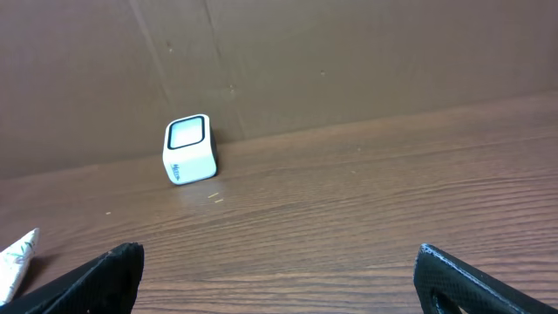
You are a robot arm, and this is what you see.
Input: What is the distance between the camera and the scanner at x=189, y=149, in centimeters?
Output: About 50.4 centimeters.
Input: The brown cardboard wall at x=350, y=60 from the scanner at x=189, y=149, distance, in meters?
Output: About 0.346 meters.
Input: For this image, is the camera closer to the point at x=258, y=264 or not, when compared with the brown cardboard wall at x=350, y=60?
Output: Yes.
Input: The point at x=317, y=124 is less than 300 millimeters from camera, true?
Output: No.
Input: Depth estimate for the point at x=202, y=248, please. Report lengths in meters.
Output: About 0.362 meters.
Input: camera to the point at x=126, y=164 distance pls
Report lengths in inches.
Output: About 26.4 inches.
